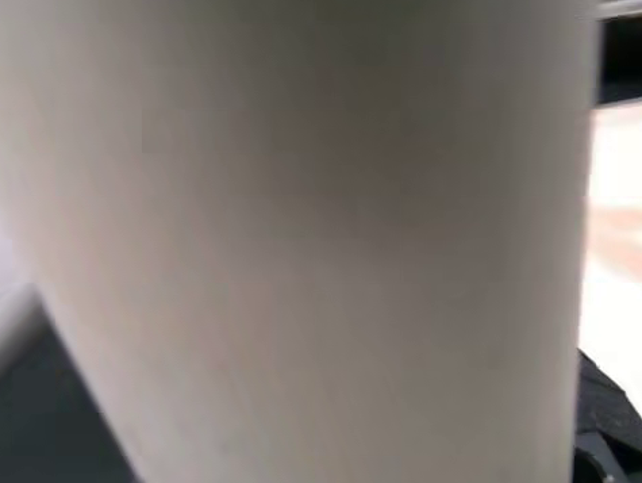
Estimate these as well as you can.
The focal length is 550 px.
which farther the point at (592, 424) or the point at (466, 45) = point at (592, 424)
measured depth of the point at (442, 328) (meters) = 0.053
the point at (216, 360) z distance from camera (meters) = 0.052
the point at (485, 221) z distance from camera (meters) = 0.050
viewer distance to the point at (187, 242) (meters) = 0.047
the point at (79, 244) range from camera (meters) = 0.049
